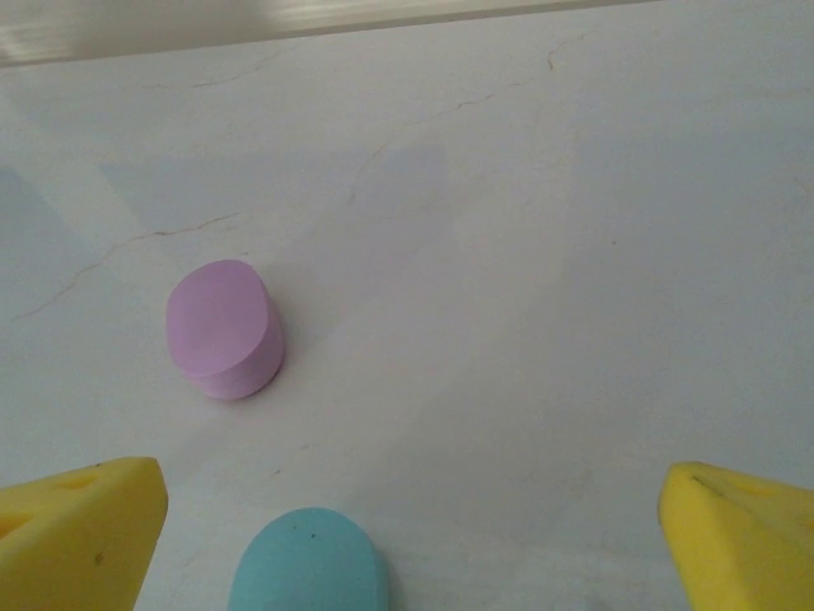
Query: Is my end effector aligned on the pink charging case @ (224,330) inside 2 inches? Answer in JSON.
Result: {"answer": false}
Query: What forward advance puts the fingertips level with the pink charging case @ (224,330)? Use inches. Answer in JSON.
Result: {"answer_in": 4}
